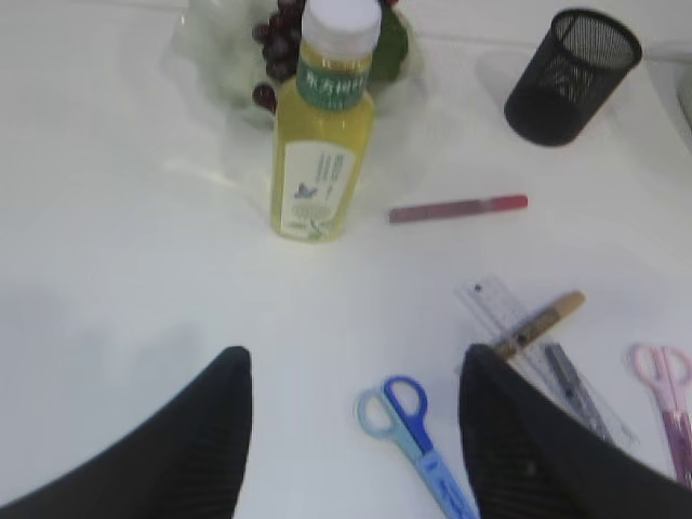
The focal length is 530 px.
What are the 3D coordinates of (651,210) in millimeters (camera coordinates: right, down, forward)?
(290, -30, 512)

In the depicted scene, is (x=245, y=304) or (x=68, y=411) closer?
(x=68, y=411)

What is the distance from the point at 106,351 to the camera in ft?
1.190

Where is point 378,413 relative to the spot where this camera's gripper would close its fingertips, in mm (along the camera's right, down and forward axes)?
(20, 88, 250)

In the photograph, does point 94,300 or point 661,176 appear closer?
point 94,300

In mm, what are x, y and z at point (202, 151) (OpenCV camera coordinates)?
(-124, -78, 461)

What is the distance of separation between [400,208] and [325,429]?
0.192 meters

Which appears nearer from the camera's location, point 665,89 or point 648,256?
point 648,256

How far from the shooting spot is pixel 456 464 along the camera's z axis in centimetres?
36.3

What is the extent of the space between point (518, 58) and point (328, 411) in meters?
0.445

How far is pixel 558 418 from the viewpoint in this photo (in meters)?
0.087

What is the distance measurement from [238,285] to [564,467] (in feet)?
1.141

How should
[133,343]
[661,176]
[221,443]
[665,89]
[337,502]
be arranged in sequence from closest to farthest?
[221,443] < [337,502] < [133,343] < [661,176] < [665,89]

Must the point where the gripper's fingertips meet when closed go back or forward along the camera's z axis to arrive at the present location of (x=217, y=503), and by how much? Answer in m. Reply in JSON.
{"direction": "back", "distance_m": 0.027}

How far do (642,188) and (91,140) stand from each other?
1.672 feet

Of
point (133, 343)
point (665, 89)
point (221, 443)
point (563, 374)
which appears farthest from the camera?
point (665, 89)

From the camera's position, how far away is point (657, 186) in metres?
0.530

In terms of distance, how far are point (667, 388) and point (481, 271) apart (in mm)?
165

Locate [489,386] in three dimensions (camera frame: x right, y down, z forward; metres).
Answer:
(0.026, 0.027, 0.098)

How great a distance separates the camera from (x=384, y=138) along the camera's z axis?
504 mm

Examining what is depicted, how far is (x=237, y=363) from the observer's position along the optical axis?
10.6 cm

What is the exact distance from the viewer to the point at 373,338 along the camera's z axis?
0.399 m

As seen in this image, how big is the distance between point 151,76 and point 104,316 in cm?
23.8

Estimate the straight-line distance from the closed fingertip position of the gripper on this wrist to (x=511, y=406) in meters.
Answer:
0.040

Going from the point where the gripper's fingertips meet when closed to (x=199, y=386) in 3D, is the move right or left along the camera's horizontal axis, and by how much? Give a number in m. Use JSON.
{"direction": "left", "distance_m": 0.029}

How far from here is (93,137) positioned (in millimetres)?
449

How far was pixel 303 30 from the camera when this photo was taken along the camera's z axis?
28.1 centimetres
